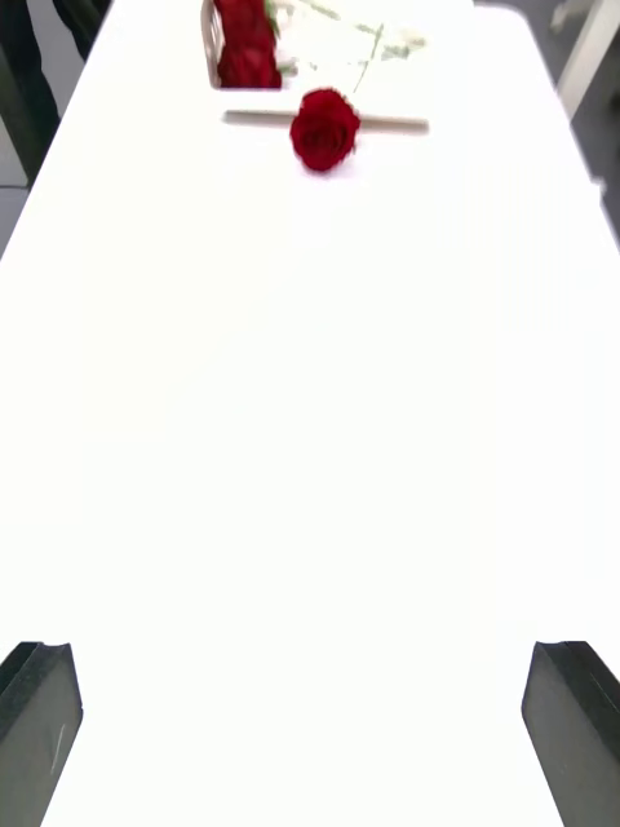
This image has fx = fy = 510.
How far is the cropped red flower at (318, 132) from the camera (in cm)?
59.5
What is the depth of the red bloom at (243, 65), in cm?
70.3
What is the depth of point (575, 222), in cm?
64.3
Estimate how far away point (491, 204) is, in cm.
65.1
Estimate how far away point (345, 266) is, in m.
0.585
